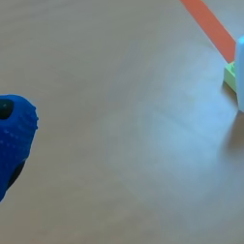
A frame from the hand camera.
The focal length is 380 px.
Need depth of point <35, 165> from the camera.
About 32.7 cm.

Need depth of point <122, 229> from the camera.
About 29.2 cm.

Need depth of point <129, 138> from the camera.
About 32.4 cm.

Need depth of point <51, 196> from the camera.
About 31.3 cm.

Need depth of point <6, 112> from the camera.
About 9.9 cm.

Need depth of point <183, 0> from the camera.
About 38.6 cm.

